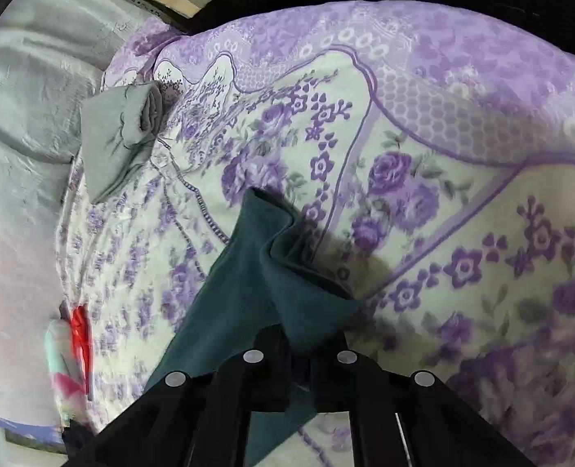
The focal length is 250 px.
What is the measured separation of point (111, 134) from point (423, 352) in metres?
0.495

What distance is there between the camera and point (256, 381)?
69 mm

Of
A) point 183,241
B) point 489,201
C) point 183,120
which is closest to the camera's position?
point 489,201

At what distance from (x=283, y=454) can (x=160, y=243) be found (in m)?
0.214

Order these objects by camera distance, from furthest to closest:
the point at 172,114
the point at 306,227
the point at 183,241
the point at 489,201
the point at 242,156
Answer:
the point at 172,114, the point at 183,241, the point at 242,156, the point at 306,227, the point at 489,201

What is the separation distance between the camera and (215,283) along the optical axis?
0.465 feet

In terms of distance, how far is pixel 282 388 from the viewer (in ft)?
0.217

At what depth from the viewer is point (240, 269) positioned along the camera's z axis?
0.443ft

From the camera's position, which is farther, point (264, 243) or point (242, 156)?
point (242, 156)

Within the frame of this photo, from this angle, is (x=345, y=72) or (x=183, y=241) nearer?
(x=345, y=72)

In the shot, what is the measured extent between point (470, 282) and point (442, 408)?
4.4 centimetres

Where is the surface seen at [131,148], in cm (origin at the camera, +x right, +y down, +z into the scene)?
(-25.3, -13.9, 33.5)

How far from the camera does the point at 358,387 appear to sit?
0.061 metres

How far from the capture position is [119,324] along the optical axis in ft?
0.936

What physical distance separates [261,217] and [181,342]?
0.102 metres

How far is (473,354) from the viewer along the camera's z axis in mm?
62

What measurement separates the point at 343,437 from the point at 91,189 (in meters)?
0.571

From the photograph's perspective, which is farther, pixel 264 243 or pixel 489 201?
pixel 264 243

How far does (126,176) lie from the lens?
1.268ft

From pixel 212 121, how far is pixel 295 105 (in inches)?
5.13

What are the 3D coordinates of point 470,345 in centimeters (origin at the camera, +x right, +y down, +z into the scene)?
(6.3, 3.8, 6.4)

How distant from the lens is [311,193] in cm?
12.1

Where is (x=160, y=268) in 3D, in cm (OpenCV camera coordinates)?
(-12.2, 3.2, 22.0)
